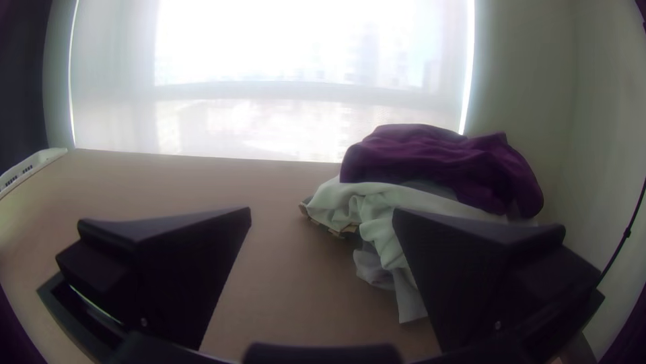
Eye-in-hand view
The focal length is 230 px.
(1) Say whether the spot at pixel [178, 188] is located less than 90 cm from the camera that shot this.
Solution: yes
(2) Please report the distance between the lens and the spot at pixel [249, 312]. Measure in centimeters.
Solution: 17.8 cm
(3) So how far away from us is the spot at pixel [284, 108] in this picture in centimeters?
Solution: 74.4 cm
(4) whats closer to the camera the spot at pixel [229, 262] or the spot at pixel [302, 11]
Solution: the spot at pixel [229, 262]
(5) Could you estimate how far the spot at pixel [354, 219] is from the camera in centimeters?
Solution: 26.1 cm
(6) Are the camera and the spot at pixel [297, 226] separated by more than 43 cm?
Solution: no
